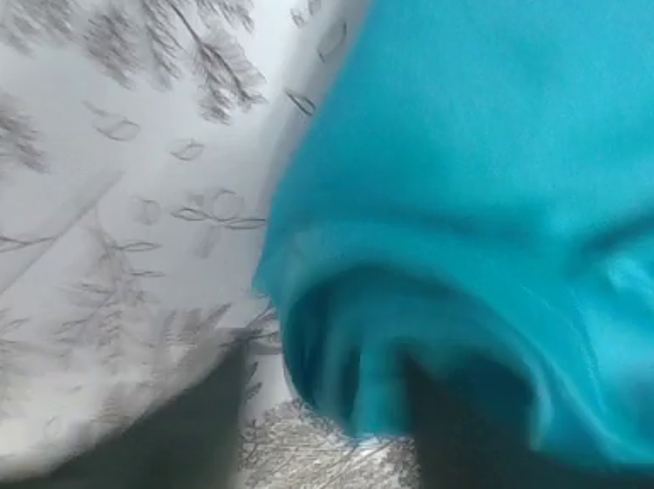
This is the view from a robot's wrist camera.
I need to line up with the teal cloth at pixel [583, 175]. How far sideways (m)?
Right 0.065 meters.
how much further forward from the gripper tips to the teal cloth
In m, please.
Approx. 0.042 meters.
